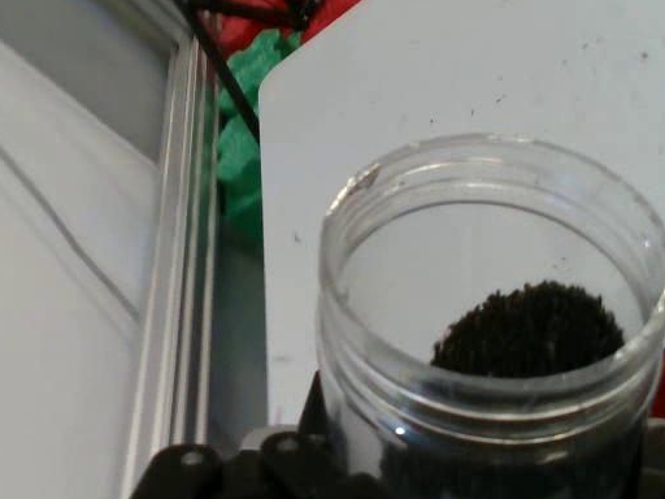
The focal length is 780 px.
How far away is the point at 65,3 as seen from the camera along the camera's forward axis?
3.372ft

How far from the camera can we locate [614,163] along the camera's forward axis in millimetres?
539

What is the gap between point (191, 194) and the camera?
92.1cm

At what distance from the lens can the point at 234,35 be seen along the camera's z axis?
1155mm

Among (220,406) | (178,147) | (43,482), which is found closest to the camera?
(43,482)

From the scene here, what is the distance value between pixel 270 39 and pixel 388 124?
0.419m

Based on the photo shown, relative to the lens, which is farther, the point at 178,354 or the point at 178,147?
the point at 178,147

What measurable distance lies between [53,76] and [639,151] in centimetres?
68.9

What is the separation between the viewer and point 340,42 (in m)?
0.852

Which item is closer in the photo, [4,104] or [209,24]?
[4,104]

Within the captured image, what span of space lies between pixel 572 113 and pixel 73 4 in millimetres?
723

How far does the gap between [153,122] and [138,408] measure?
474 mm

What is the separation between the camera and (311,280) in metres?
0.672

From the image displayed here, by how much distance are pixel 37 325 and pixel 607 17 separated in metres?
0.562

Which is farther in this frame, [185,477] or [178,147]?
[178,147]

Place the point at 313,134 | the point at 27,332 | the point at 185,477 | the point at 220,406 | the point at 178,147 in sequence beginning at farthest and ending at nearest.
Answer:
the point at 178,147
the point at 220,406
the point at 313,134
the point at 27,332
the point at 185,477

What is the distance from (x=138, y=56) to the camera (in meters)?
1.127

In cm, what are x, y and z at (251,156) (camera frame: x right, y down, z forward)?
(-9.9, -11.3, 95.3)

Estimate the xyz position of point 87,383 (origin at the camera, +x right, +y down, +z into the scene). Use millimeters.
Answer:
(-238, 131, 756)

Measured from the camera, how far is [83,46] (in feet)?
3.352

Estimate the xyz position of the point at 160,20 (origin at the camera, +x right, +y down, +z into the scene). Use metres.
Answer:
(-0.255, -0.340, 1.172)

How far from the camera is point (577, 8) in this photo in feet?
2.111

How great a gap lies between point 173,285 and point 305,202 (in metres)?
0.182
